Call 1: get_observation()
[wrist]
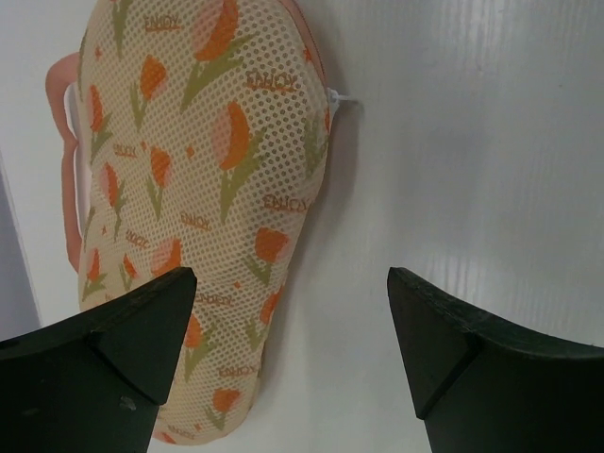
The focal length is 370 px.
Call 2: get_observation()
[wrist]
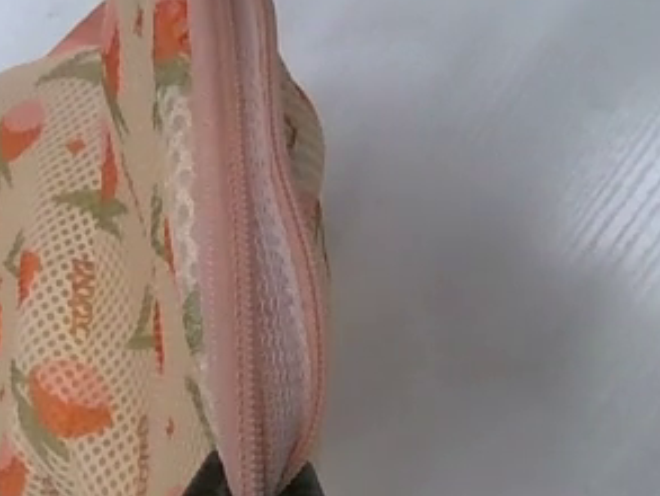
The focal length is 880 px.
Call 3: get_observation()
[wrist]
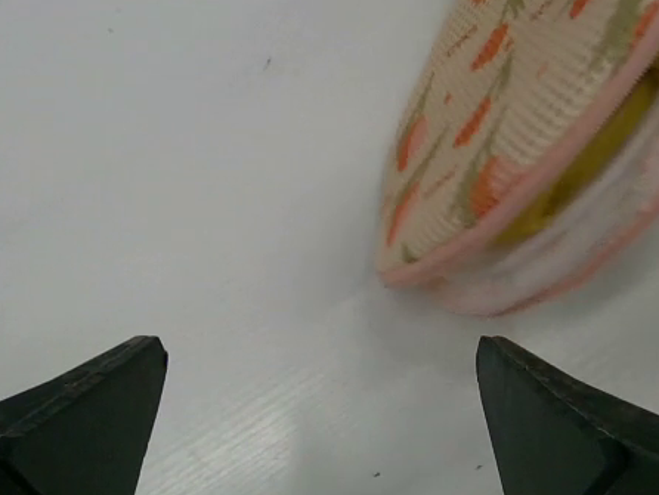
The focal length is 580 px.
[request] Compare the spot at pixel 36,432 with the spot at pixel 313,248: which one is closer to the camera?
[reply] Comparing the spot at pixel 36,432 with the spot at pixel 313,248, the nearer to the camera is the spot at pixel 36,432.
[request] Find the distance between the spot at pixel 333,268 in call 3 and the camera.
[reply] The distance from the camera to the spot at pixel 333,268 in call 3 is 292 mm.
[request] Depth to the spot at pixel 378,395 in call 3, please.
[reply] The scene depth at the spot at pixel 378,395 in call 3 is 270 mm.
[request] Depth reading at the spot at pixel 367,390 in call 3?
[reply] The image puts the spot at pixel 367,390 in call 3 at a depth of 271 mm.
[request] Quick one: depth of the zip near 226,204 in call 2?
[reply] The scene depth at the zip near 226,204 in call 2 is 127 mm.
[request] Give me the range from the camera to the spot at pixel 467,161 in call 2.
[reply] From the lens, the spot at pixel 467,161 in call 2 is about 317 mm away.
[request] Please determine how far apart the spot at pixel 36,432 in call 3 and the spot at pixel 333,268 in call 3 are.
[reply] The distance separating the spot at pixel 36,432 in call 3 and the spot at pixel 333,268 in call 3 is roughly 209 mm.
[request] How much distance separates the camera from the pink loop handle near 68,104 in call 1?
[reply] By my estimate, the pink loop handle near 68,104 in call 1 is 288 mm from the camera.
